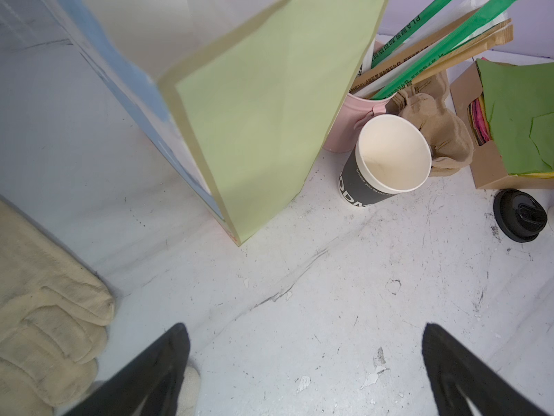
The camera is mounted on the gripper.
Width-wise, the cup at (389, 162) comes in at 8.6 centimeters.
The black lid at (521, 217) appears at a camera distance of 39.1 centimeters.
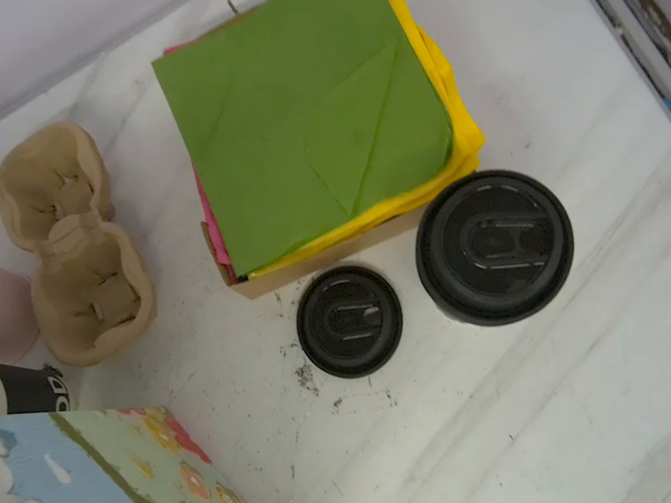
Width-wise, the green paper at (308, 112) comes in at 19.7 centimeters.
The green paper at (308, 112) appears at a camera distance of 39.5 centimeters.
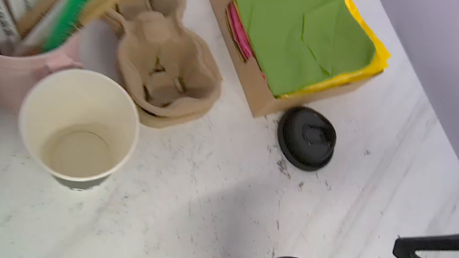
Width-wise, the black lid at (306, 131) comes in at 8.5 centimeters.
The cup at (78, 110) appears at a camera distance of 32.7 centimeters.
